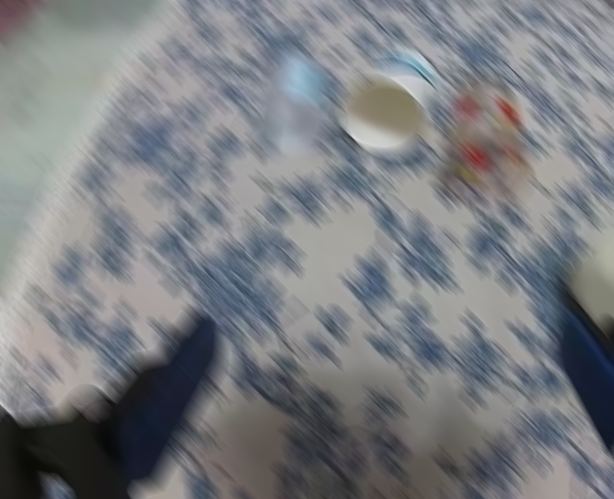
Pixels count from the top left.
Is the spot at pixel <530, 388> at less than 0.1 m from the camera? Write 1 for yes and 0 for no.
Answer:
0
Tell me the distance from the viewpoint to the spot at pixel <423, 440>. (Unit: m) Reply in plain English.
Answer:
The distance between the lens and the spot at pixel <423, 440> is 0.221 m.
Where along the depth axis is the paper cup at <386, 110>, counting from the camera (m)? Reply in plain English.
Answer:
The depth of the paper cup at <386, 110> is 0.311 m.
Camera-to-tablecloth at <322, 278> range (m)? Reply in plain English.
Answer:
In camera coordinates, the tablecloth at <322, 278> has a depth of 0.282 m.
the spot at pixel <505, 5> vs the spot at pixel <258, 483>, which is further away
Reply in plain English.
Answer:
Of the spot at pixel <505, 5> and the spot at pixel <258, 483>, the one with the larger depth is the spot at pixel <505, 5>.
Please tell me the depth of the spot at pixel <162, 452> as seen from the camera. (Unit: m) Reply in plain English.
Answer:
In camera coordinates, the spot at pixel <162, 452> has a depth of 0.085 m.
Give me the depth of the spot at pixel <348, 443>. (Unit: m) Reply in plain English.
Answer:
The depth of the spot at pixel <348, 443> is 0.224 m.
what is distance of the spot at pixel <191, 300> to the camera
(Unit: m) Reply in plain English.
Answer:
From the viewpoint of this photo, the spot at pixel <191, 300> is 0.277 m away.
